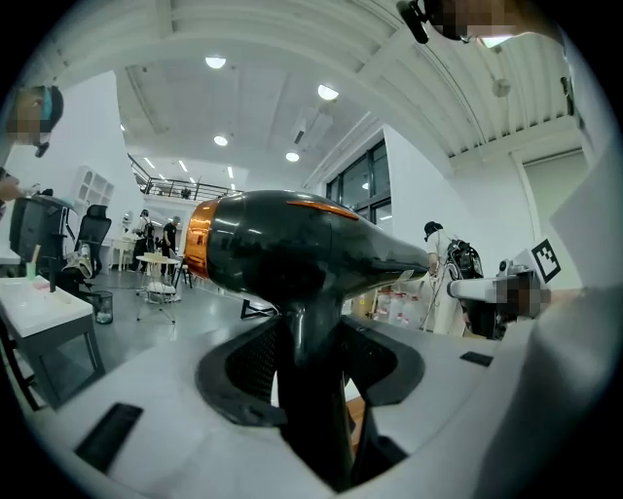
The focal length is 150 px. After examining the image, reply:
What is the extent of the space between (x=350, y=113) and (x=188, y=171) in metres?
8.329

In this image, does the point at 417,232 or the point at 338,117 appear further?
the point at 338,117

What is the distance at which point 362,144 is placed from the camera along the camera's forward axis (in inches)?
155.21

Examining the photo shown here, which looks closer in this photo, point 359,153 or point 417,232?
point 417,232

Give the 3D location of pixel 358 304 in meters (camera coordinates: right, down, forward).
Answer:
(0.851, 1.053, 2.341)

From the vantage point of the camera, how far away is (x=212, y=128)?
14.440ft

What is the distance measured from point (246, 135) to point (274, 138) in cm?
125.0

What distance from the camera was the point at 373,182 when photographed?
4.027 metres

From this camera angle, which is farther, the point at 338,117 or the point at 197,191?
the point at 197,191

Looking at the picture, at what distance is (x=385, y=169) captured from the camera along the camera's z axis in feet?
12.065

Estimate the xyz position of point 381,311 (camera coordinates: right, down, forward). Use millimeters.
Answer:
(1147, 1085, 2075)

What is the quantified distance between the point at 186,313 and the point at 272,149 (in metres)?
7.092

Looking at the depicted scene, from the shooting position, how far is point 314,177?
6.390 m

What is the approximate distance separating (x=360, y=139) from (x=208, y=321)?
5715mm

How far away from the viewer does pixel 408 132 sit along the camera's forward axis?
3.957 feet

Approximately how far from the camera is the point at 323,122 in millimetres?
3948

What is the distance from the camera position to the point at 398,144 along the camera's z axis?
274.0 centimetres
